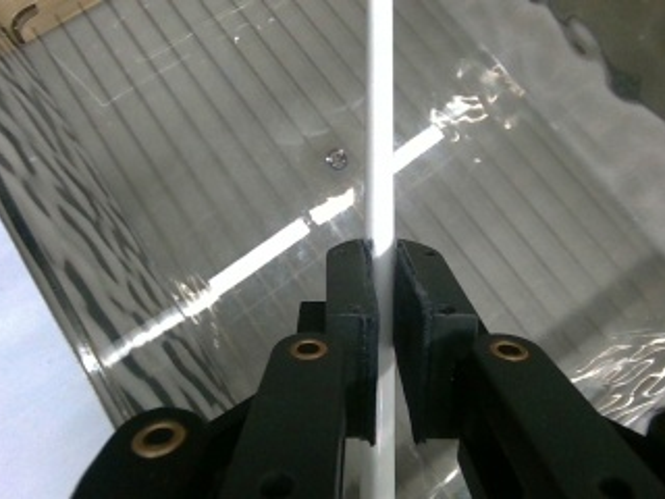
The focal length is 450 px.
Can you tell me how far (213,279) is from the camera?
159 mm

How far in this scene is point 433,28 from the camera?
178mm

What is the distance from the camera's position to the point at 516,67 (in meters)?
0.17

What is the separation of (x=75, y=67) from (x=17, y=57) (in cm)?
2.0

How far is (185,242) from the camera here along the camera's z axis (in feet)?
0.53

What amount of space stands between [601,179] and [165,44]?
0.575ft

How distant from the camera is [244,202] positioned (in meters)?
0.17

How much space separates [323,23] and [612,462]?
177 mm

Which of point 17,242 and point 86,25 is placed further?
point 86,25

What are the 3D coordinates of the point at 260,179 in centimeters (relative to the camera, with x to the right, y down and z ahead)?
(-2.6, -2.6, 16.6)

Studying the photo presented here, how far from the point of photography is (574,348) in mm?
150

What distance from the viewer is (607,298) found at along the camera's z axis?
0.15m

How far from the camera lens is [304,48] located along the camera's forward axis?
0.18 meters

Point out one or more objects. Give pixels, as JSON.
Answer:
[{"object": "stick", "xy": [379, 125]}]

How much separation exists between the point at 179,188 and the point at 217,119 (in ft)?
0.10

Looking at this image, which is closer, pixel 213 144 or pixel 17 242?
pixel 17 242

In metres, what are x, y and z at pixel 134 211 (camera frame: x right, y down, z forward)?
(-0.072, -0.014, 0.165)

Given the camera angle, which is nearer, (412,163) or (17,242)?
(17,242)
